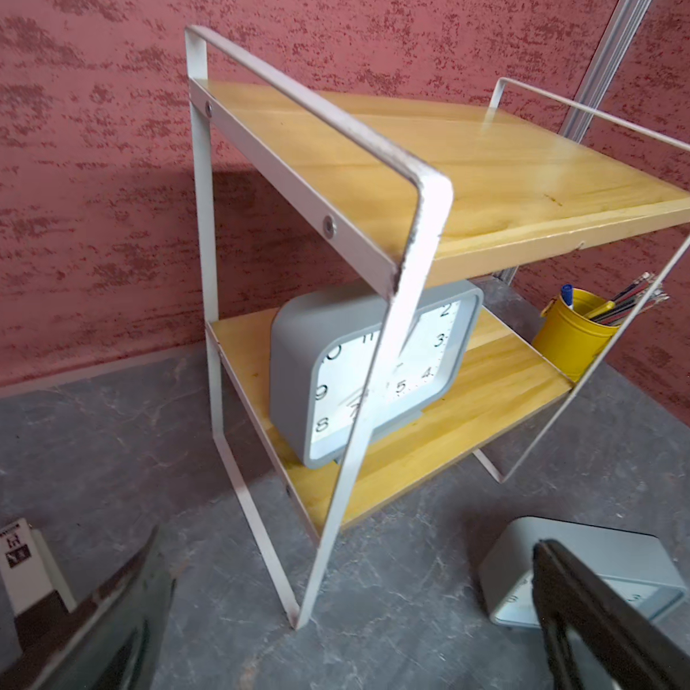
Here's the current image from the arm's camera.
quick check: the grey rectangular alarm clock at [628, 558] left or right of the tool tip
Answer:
Right.
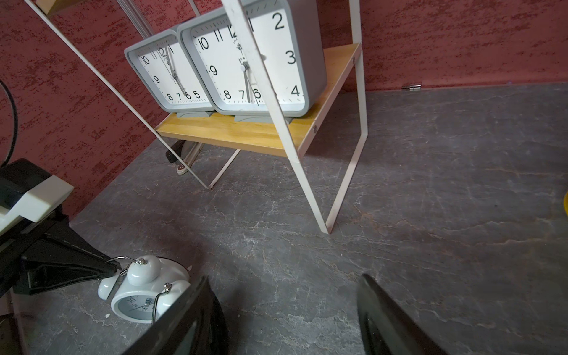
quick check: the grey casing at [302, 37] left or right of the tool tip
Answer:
Right.
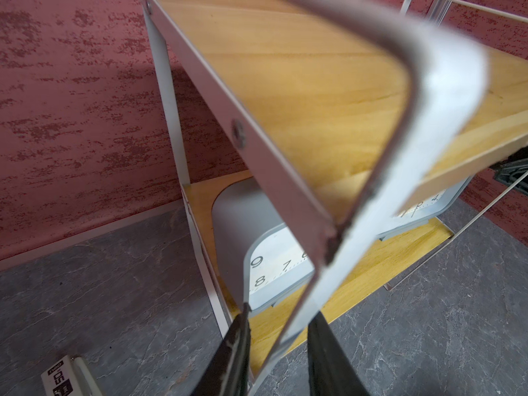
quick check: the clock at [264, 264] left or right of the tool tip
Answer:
Left.
